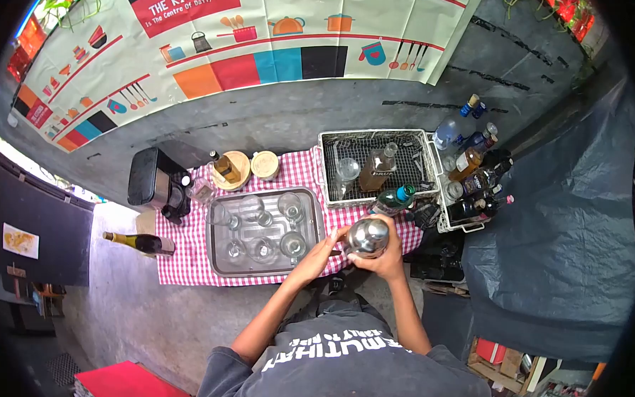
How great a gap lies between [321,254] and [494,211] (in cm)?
59.5

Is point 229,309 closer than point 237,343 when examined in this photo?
No

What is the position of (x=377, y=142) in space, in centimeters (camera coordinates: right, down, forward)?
(23.0, -21.2, 79.0)

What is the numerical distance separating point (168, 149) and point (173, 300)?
123.0cm

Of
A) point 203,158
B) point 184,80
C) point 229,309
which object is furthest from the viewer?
point 229,309

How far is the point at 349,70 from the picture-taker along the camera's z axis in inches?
18.92

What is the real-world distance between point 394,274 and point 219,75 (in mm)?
632

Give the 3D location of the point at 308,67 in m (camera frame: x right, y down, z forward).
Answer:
(-0.020, -0.315, 0.459)

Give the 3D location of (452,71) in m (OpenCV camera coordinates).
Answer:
(0.391, -0.364, 0.462)

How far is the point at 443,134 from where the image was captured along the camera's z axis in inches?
26.39

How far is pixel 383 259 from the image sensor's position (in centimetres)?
38.2

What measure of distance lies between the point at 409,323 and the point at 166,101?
31.95 inches

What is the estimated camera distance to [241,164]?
769 mm

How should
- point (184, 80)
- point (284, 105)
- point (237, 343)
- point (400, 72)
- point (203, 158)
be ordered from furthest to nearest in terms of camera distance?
1. point (203, 158)
2. point (284, 105)
3. point (400, 72)
4. point (184, 80)
5. point (237, 343)

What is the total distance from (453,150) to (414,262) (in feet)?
2.407

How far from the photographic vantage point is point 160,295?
4.436 feet

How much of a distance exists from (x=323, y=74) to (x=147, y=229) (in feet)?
4.365

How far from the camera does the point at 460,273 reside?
842 millimetres

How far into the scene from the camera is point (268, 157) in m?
0.760

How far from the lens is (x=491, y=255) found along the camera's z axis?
2.251ft

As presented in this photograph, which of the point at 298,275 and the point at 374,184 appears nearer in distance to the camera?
the point at 298,275

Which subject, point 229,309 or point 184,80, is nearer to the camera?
point 184,80

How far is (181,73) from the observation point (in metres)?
0.389
